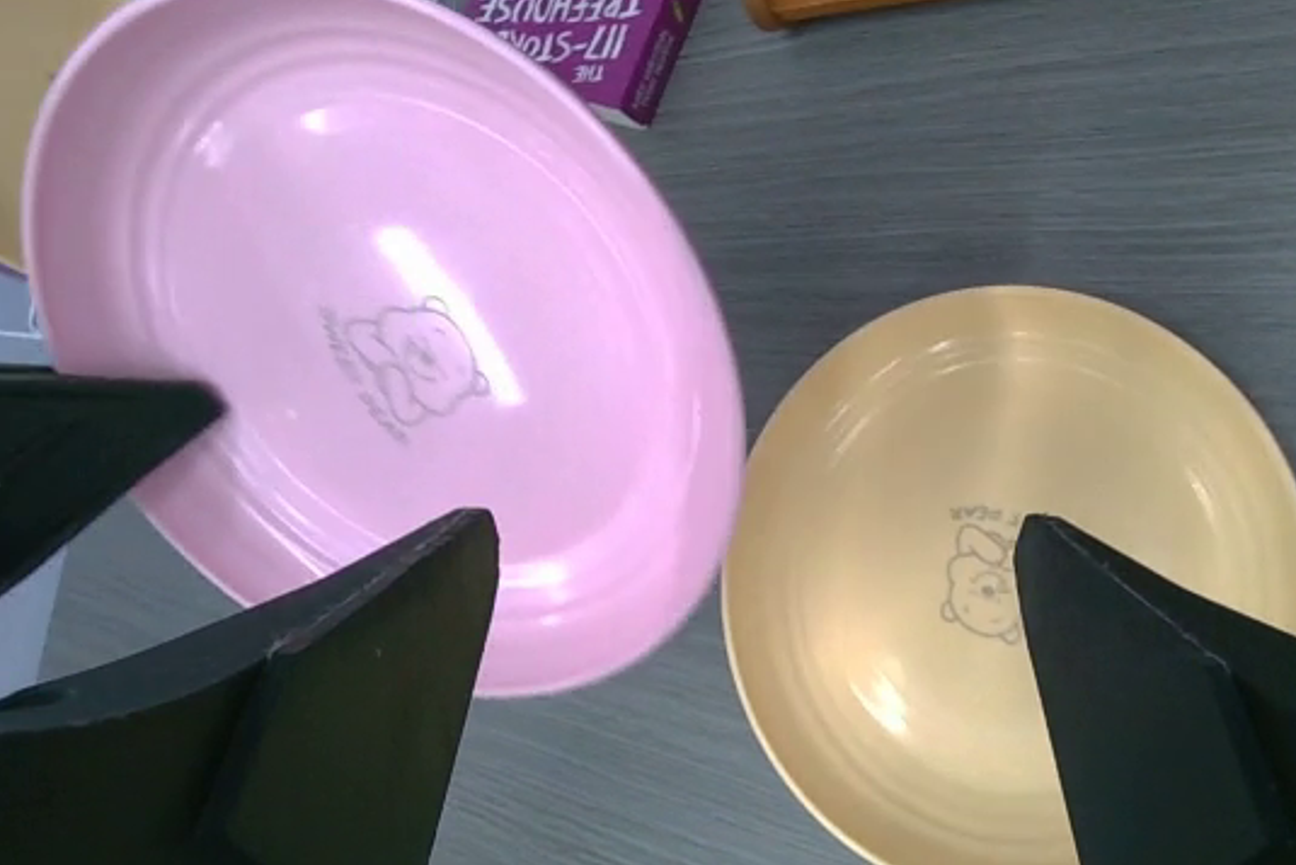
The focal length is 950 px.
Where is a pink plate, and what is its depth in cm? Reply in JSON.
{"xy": [311, 199], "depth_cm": 24.1}
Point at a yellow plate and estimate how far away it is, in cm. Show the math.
Position in the image: (977, 408)
Opposite edges: (801, 798), (1196, 354)
Apparent size = √((1196 − 801)² + (798 − 354)²) = 594 px
Real size ≈ 19.1 cm
Depth = focal length × real size ÷ apparent size = 950 × 19.1 ÷ 594 = 30.5 cm
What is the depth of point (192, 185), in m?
0.244
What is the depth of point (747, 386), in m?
0.402
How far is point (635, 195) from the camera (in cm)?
20.0
